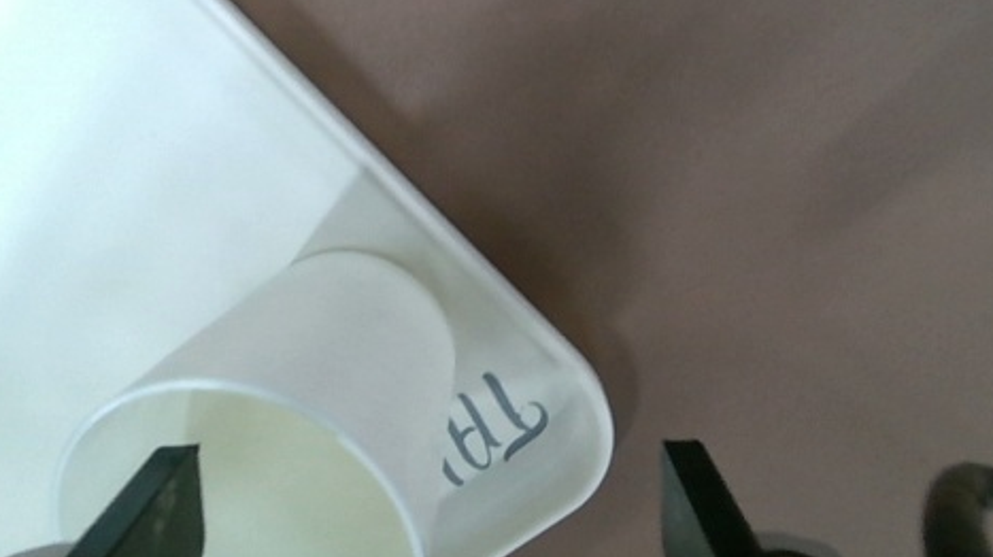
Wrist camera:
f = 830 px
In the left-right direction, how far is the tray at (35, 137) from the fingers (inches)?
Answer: 4.5 left
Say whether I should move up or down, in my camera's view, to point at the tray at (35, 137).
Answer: up
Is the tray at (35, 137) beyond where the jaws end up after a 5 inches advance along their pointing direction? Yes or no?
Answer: no
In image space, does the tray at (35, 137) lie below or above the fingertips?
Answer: above
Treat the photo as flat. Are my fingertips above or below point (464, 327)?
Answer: below
